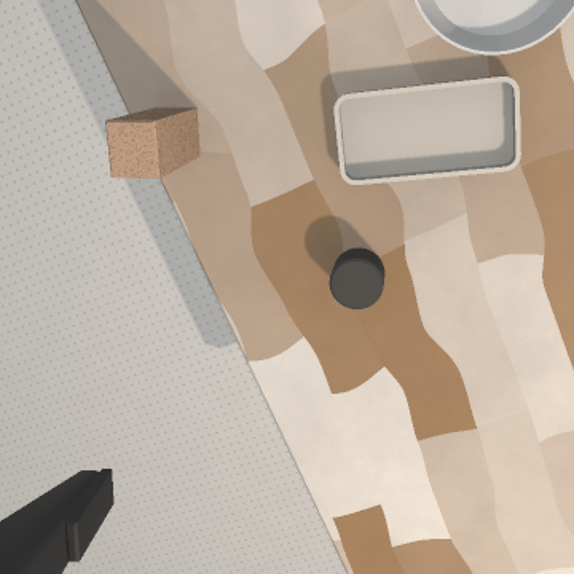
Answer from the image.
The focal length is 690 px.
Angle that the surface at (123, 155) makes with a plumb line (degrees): 90 degrees
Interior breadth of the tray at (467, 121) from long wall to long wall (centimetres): 4.0 centimeters
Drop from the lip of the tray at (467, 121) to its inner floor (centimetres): 0.8 centimeters
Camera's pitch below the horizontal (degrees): 68 degrees
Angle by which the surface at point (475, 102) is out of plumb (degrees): 90 degrees
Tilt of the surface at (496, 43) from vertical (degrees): 34 degrees
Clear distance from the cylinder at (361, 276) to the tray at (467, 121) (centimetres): 3.6 centimeters
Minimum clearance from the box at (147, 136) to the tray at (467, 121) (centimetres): 7.2 centimeters
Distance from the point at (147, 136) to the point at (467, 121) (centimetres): 15.5 centimeters
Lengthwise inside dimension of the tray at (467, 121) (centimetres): 8.4 centimeters
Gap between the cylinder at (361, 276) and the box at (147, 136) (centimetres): 9.1 centimeters
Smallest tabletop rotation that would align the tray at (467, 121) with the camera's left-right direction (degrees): 7 degrees
